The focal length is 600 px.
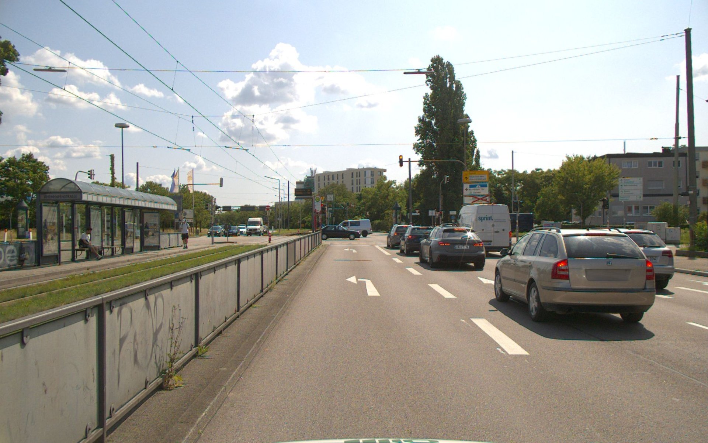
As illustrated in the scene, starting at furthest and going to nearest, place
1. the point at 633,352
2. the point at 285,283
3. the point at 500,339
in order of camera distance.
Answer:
the point at 285,283
the point at 500,339
the point at 633,352

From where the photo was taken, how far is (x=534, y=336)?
27.0ft

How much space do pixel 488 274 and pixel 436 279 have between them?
2.44m

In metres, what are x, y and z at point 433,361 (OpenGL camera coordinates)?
(0.83, -1.53, -6.68)

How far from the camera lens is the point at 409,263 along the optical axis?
22481 mm

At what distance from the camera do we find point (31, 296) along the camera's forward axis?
12.8m

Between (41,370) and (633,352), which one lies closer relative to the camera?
(41,370)

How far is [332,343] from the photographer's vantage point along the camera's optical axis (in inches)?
300

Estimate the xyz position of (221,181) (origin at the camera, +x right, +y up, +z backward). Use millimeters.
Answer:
(-18611, 4623, -79779)

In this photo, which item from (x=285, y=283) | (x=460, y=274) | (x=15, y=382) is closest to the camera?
(x=15, y=382)

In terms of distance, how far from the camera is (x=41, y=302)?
1171 cm

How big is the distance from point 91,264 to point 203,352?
17.4m

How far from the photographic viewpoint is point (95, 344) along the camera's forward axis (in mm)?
3785

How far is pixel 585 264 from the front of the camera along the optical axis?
28.6ft

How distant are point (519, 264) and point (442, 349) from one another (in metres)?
3.99

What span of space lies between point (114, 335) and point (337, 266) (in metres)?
17.0

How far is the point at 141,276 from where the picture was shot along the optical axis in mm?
17718

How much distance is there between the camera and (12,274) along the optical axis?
17.5 m

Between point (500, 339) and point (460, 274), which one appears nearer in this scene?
point (500, 339)

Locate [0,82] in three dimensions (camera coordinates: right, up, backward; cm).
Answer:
(-1903, 682, -3155)

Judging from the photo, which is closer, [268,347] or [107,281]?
[268,347]

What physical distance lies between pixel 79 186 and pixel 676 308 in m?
19.6

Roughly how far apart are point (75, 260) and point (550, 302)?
20.9 meters
